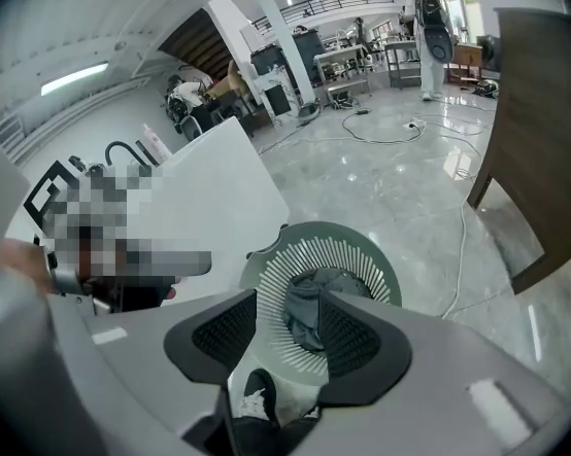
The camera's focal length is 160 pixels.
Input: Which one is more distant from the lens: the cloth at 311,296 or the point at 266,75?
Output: The point at 266,75.
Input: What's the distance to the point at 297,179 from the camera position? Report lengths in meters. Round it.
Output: It's about 1.02 meters away.
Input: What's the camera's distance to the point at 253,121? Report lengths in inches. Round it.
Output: Around 95 inches.
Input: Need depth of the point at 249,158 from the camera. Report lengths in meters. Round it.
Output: Maybe 0.56 meters.
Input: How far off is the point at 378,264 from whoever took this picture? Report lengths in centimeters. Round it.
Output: Looks like 29 centimeters.
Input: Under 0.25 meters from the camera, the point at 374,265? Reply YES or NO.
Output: NO
